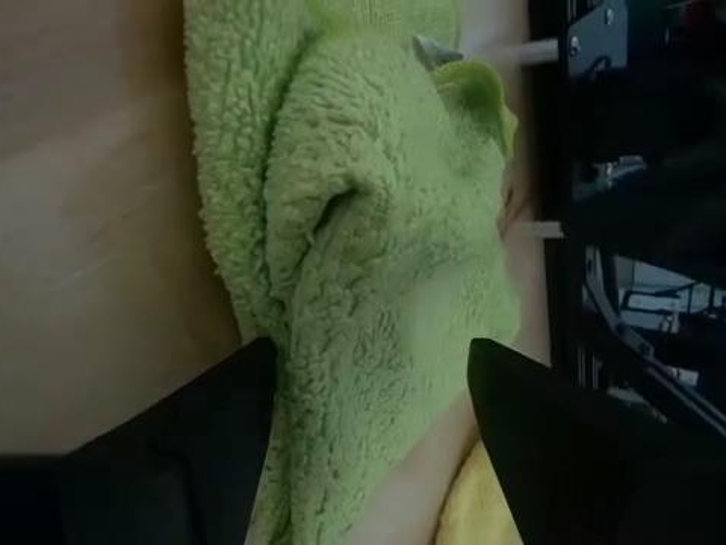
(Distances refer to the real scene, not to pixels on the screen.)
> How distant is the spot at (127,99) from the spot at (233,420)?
Around 0.052 meters.
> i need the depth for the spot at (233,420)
Around 0.073 meters.
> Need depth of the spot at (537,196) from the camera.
Around 0.267 meters.
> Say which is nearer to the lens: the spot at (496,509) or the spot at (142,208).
The spot at (142,208).
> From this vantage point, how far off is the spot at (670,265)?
Around 0.201 meters.
